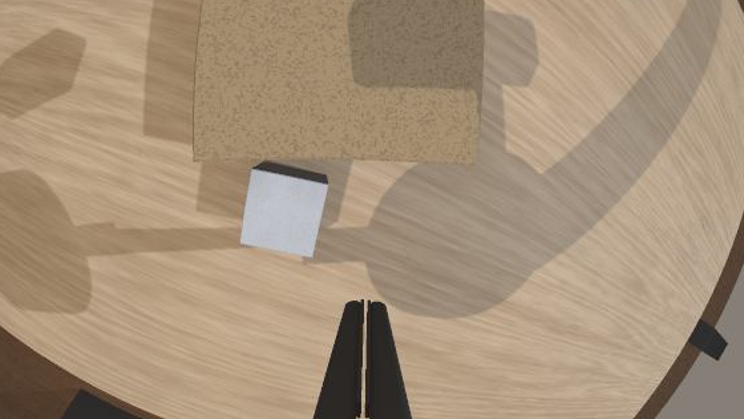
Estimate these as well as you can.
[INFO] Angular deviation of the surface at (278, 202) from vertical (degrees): 90
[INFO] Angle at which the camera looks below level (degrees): 74
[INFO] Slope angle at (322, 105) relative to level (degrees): 0
